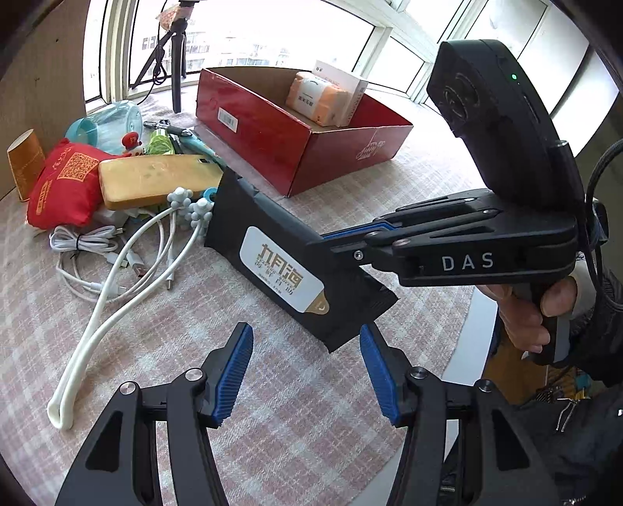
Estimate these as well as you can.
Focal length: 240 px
**Guess how far point (270,397) is from the lens. (Unit: m)**
~0.154 m

**Looking at this photo, what's the depth of point (275,243), in m?**
~0.160 m

**Give me the depth of point (184,355). (Unit: m)**
~0.149 m

**Estimate depth: point (385,133). (Unit: m)**
~0.303 m

**What's the distance to point (266,207) from the camera position, in m?**
~0.152 m

